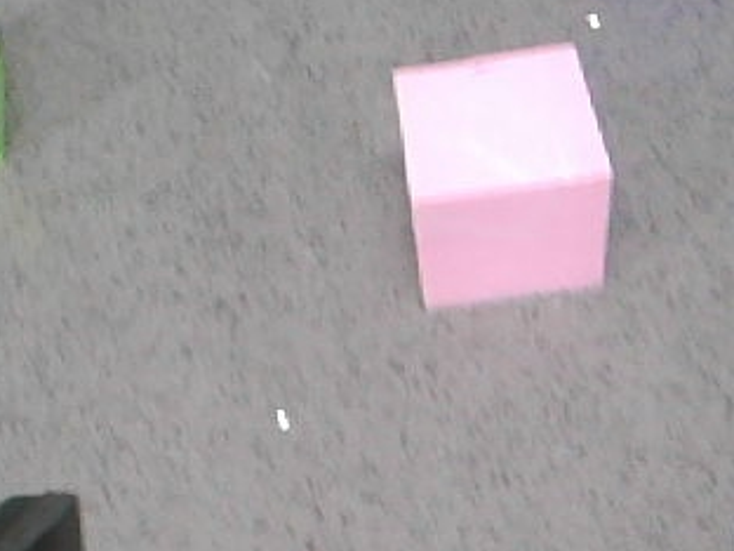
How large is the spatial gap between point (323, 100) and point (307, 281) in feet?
0.301

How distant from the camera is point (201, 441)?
14.86 inches

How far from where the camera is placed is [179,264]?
424mm

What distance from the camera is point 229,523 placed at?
35.8cm

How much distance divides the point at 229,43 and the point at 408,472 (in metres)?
0.222

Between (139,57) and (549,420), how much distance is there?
247mm

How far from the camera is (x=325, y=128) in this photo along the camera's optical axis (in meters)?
0.458

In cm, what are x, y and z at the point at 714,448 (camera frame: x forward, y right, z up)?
(35.2, 10.7, -5.3)

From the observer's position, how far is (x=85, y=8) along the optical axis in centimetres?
52.3

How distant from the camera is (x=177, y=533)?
1.176ft

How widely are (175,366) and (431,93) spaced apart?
0.127 meters

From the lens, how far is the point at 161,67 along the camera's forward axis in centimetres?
49.2

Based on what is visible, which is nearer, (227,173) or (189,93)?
(227,173)

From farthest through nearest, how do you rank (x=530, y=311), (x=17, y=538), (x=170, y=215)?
(x=170, y=215) → (x=530, y=311) → (x=17, y=538)

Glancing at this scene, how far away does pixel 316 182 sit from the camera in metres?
0.441

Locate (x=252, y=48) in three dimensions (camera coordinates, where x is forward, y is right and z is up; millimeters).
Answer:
(492, -48, 96)

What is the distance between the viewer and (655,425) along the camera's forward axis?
0.360 metres

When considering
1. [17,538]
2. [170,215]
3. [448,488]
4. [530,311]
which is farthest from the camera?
[170,215]

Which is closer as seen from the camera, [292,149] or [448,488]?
[448,488]

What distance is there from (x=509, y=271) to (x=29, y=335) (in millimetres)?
171

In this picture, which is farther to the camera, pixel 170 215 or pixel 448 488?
pixel 170 215

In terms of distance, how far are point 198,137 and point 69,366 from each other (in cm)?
11.1

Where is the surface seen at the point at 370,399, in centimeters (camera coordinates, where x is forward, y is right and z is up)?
(37.9, 0.1, -4.1)
